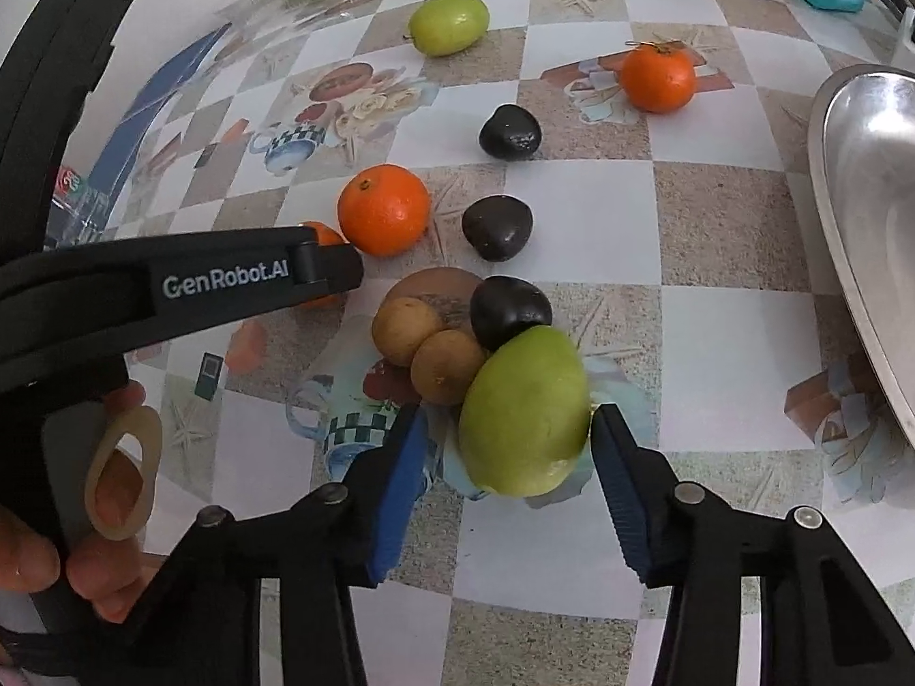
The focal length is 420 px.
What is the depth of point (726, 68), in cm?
18.4
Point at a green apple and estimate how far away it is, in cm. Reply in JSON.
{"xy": [448, 23], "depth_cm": 20.3}
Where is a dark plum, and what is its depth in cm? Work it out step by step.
Pixel: (509, 309)
Edges: (471, 324), (541, 291)
Apparent size = sqrt((541 - 471)^2 + (324 - 291)^2) = 77 px
True size ≈ 2.6 cm
Depth = focal length * true size / apparent size = 420 * 2.6 / 77 = 14.2 cm
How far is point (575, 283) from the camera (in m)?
0.159
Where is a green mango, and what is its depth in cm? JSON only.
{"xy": [525, 412], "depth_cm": 11.1}
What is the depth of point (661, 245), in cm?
15.7
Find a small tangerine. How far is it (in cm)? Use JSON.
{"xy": [658, 79], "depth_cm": 15.8}
